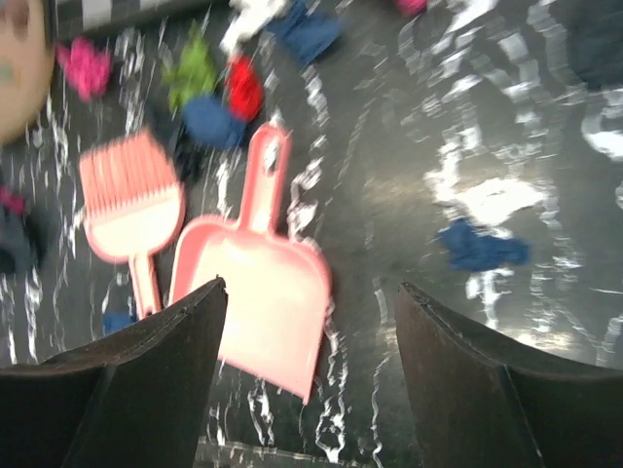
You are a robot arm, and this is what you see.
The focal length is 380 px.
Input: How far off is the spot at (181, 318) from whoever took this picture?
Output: About 10.1 cm
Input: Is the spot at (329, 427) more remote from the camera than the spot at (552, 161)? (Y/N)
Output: Y
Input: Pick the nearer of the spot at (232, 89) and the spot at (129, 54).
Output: The spot at (232, 89)
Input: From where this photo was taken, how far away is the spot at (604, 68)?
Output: About 23.4 cm
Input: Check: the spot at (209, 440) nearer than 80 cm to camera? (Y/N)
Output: Y
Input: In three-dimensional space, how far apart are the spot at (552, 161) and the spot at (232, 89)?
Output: About 24.6 cm
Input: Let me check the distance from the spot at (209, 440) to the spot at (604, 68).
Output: About 41.4 cm
